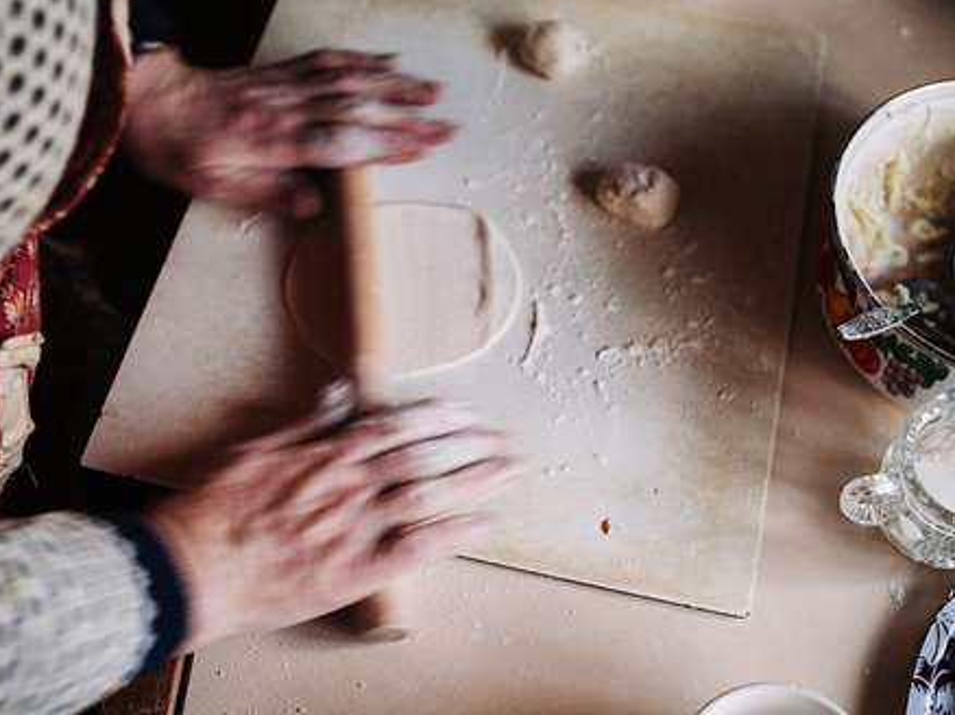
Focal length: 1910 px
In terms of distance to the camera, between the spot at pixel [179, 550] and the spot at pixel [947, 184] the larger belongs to the spot at pixel [947, 184].
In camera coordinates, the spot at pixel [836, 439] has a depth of 116 centimeters.
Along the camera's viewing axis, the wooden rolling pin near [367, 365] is 116 centimeters out.
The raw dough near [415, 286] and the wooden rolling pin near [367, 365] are 7 centimeters apart.
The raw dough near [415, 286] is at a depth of 121 centimeters.
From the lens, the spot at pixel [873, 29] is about 132 centimeters away.
